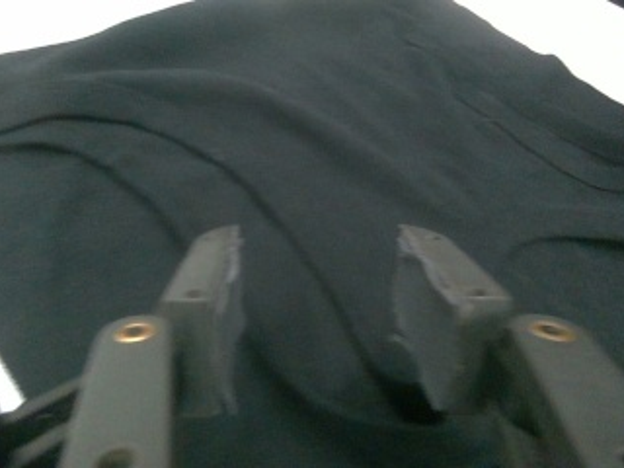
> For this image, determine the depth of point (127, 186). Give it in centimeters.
18
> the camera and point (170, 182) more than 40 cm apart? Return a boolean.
False
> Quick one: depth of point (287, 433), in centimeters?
14
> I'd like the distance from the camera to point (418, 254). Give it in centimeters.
9
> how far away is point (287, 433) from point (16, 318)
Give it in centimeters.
10
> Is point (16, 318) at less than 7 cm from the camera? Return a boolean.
False
